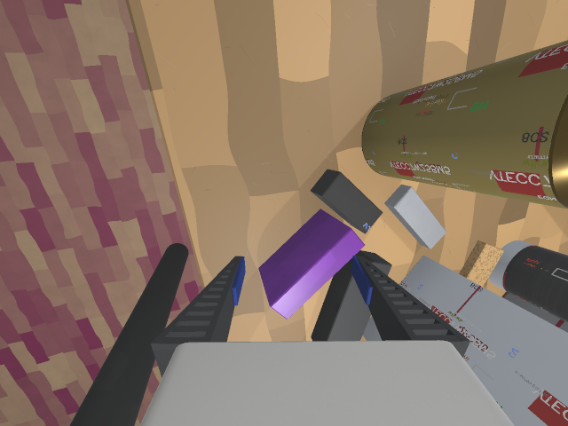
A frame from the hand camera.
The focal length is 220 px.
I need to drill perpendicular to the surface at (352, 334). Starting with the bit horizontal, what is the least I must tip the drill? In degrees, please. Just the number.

90

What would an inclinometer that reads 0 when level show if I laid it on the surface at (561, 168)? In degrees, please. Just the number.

45

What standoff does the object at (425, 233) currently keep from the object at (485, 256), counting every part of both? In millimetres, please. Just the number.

69

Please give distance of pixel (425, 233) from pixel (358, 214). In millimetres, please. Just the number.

88

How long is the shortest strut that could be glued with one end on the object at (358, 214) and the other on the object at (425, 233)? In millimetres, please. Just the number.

18

